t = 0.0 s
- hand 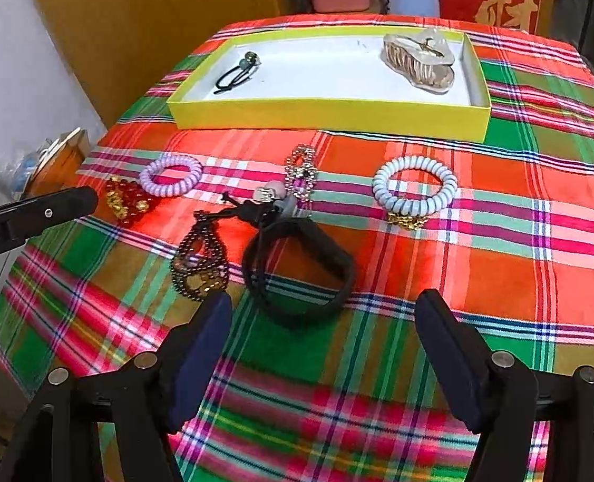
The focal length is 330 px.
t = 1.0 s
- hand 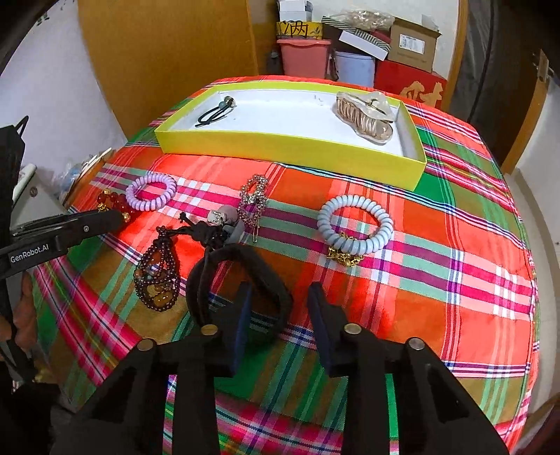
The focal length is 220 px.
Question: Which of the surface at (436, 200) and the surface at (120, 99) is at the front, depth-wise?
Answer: surface at (436, 200)

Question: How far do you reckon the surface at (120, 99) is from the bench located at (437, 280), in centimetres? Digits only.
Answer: 123.1

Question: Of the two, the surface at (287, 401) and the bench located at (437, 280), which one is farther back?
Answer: bench located at (437, 280)

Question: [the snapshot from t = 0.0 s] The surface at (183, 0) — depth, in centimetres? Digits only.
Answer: 63.0

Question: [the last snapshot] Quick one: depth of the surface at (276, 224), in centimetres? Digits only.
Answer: 15.6

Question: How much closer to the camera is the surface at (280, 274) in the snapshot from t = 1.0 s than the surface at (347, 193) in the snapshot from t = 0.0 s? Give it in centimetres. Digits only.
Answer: 7.7

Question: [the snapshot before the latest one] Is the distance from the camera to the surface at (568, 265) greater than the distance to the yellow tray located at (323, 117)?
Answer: No.

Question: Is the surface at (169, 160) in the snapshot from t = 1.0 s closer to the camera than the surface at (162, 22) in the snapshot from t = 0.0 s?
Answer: Yes.

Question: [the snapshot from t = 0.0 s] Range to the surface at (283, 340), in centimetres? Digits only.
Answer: 16.7

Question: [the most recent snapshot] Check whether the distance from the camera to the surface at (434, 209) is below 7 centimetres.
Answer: No.

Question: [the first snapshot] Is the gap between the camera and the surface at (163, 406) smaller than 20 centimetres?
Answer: Yes.

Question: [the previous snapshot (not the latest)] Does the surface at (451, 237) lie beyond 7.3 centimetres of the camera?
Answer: Yes.

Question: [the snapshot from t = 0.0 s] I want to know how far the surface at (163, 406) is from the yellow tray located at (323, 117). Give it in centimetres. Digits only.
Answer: 22.4

